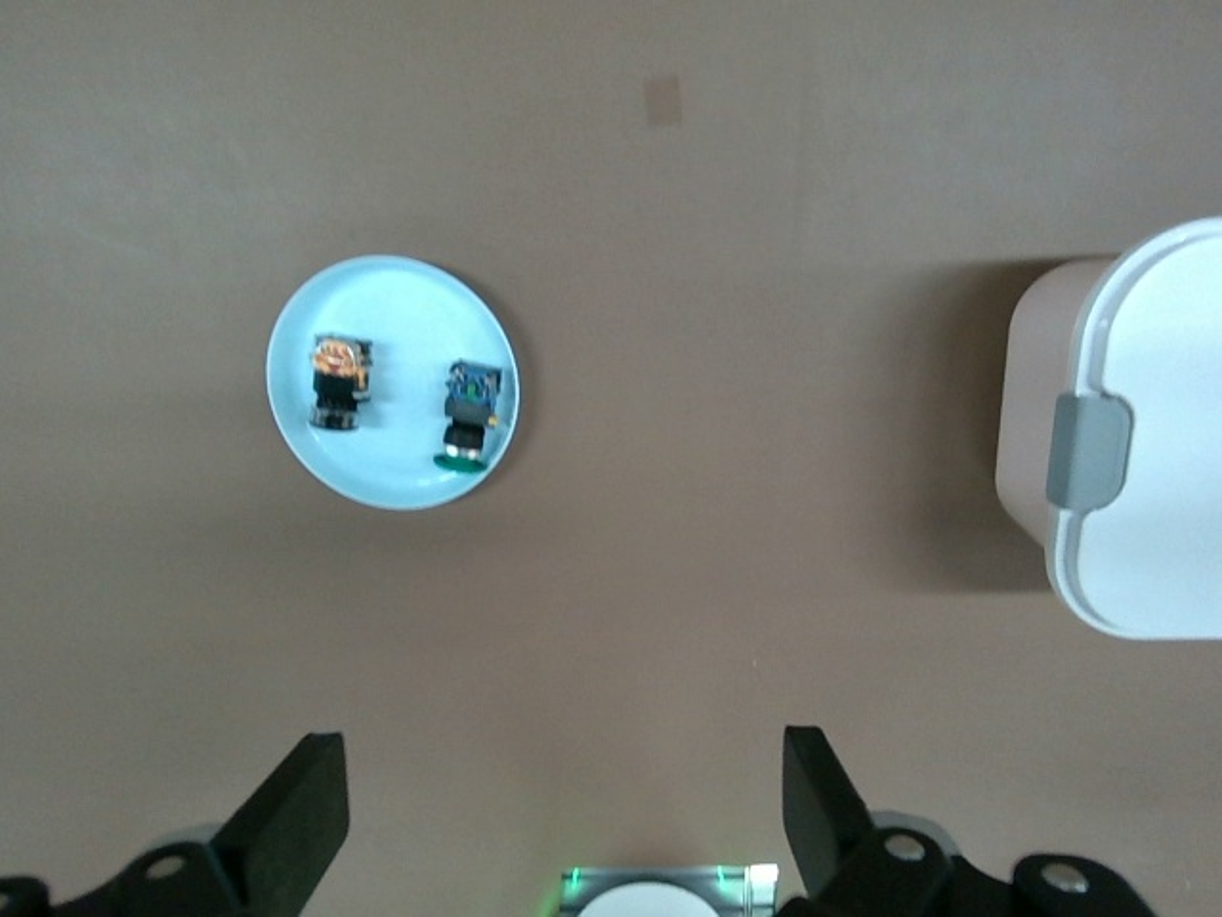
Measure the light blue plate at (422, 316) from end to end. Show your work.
True size ≈ 18.7 cm
Endpoints: (392, 256), (392, 509)
Size in pixels = 509 − 256 = 253 px
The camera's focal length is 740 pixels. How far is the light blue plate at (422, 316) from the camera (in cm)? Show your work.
Distance from the camera = focal length × true size ÷ size in pixels = 740 × 18.7 ÷ 253 = 54.7 cm
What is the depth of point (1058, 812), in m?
0.65
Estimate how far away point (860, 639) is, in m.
0.61
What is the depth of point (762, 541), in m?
0.59
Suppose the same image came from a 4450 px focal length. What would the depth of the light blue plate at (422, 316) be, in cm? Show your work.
Distance from the camera = focal length × true size ÷ size in pixels = 4450 × 18.7 ÷ 253 = 328.9 cm
